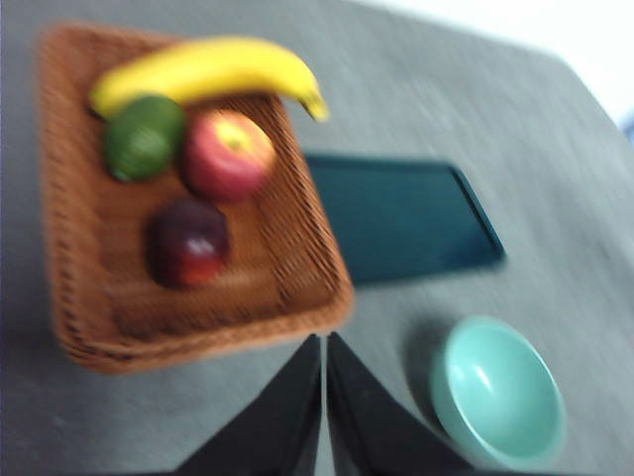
### If a level laser beam moves upward across the image from its bottom, which of the long yellow banana or the red-yellow apple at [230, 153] does it cross first?
the red-yellow apple

### Taking image rows numbered from the bottom, is the row of the red-yellow apple minus the row of the long yellow banana negative or positive?
negative

### If the left half of the photo were blacked out, could you still see the long yellow banana?
no

